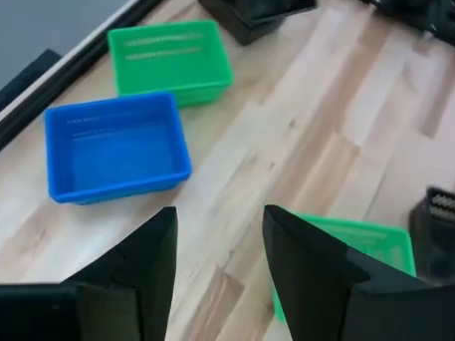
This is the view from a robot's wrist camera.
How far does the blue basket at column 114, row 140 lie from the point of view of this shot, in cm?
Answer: 44cm, roughly.
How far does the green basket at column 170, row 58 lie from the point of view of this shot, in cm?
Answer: 50cm, roughly.
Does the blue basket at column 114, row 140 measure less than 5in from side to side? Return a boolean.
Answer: false
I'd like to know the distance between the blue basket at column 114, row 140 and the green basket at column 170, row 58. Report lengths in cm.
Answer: The distance is about 16cm.
